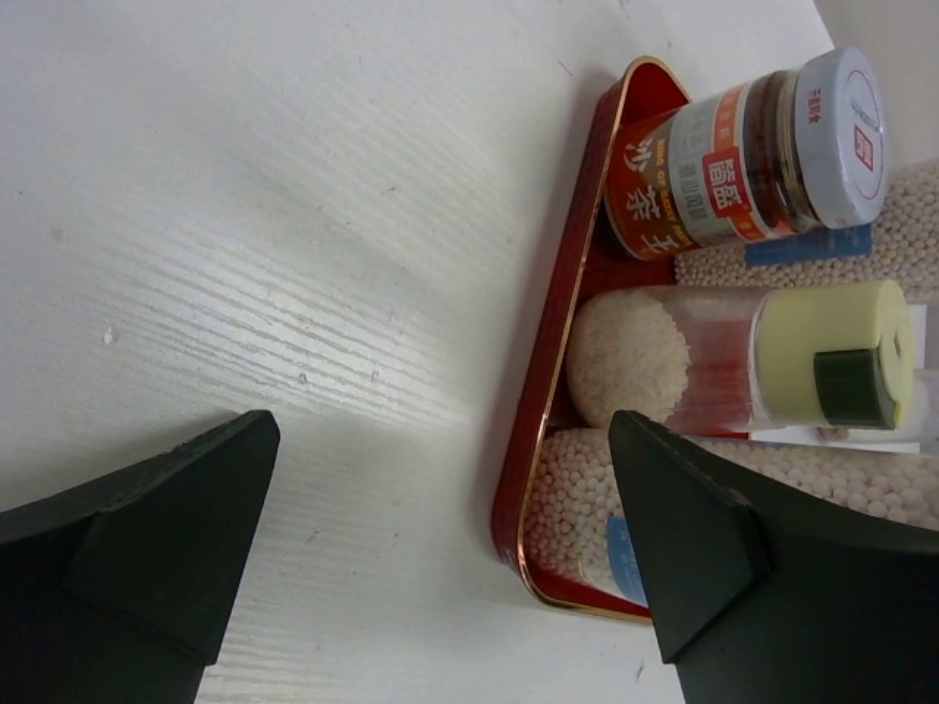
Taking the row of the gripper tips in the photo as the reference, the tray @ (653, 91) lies above it.
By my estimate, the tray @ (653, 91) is 271 mm from the camera.
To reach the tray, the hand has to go right.
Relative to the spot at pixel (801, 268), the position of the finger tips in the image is lower.
